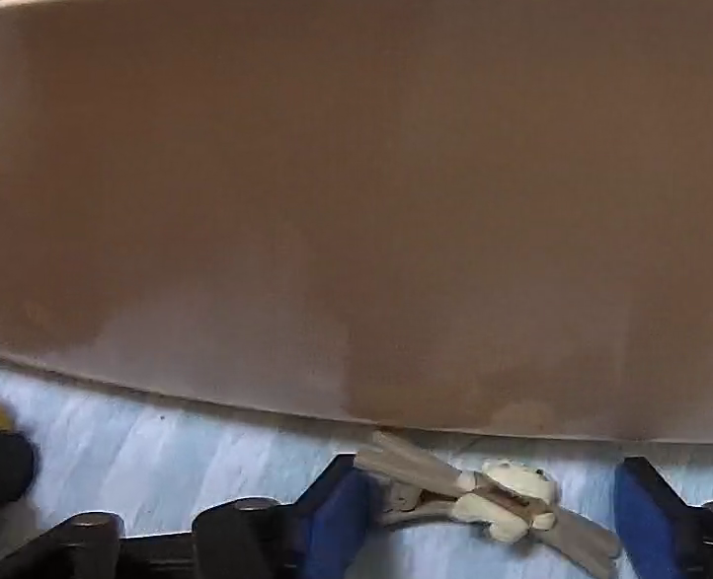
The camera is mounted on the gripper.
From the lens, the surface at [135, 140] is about 9.7 centimetres away.
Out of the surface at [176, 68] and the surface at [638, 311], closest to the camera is the surface at [176, 68].
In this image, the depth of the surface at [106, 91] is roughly 9.0 centimetres.
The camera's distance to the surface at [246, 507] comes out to 10.0 centimetres.
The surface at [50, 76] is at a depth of 8.9 centimetres.
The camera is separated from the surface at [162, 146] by 9.7 centimetres.
